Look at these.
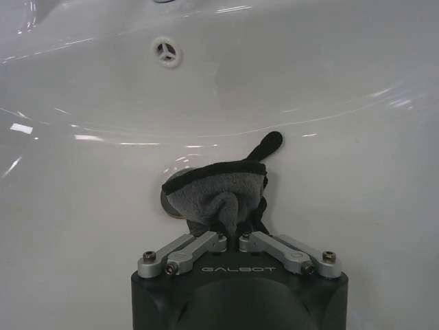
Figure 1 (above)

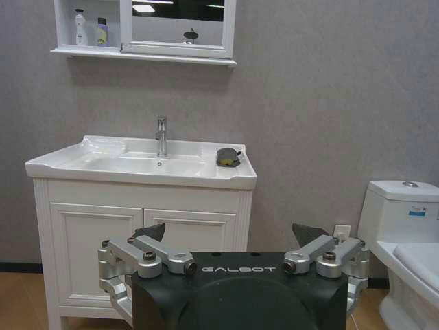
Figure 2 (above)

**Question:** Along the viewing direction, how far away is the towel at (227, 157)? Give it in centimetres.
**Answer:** 119.0 centimetres

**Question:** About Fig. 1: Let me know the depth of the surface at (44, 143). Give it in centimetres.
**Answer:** 31.7 centimetres

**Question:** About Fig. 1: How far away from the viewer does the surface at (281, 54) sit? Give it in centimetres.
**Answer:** 22.1 centimetres

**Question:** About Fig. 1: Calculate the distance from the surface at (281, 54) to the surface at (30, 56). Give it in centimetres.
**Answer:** 27.2 centimetres

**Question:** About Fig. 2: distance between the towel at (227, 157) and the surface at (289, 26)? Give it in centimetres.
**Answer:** 67.9 centimetres

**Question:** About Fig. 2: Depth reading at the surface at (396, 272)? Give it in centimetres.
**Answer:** 118.5 centimetres

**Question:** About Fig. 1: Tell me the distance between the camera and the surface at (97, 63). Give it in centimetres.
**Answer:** 27.8 centimetres

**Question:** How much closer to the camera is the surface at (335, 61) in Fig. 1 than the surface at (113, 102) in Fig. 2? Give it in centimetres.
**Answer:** 110.5 centimetres

